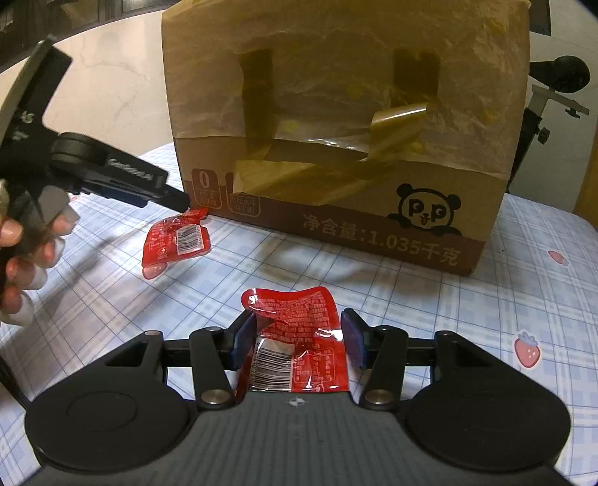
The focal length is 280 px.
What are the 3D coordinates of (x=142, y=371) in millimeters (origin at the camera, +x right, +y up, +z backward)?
(-41, -33, -60)

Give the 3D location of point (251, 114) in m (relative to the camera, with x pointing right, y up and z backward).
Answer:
(-0.034, 0.100, -0.195)

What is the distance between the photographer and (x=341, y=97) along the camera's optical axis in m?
0.160

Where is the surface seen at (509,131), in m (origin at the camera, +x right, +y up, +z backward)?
(0.130, 0.069, -0.122)

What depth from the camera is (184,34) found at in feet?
0.570

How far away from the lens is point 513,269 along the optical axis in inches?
7.59

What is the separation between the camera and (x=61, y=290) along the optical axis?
0.189m

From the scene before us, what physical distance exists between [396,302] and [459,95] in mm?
141

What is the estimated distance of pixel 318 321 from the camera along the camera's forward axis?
0.144 metres

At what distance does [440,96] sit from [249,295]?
6.61 inches

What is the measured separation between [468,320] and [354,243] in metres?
0.109

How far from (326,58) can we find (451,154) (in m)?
0.100

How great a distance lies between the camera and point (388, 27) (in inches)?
4.74

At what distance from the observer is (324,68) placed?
15.3 cm

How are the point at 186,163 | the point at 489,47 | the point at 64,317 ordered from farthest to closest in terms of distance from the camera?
the point at 186,163 > the point at 64,317 > the point at 489,47

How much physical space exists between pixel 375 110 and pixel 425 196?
67 millimetres

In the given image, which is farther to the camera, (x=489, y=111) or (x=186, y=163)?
(x=186, y=163)

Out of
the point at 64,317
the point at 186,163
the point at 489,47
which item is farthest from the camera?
the point at 186,163

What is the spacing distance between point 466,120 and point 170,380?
0.735 ft

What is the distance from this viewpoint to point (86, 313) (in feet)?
0.557

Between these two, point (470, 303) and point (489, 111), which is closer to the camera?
point (489, 111)

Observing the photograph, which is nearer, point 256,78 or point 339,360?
point 339,360

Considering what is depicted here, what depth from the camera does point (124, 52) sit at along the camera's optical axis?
72.6 cm
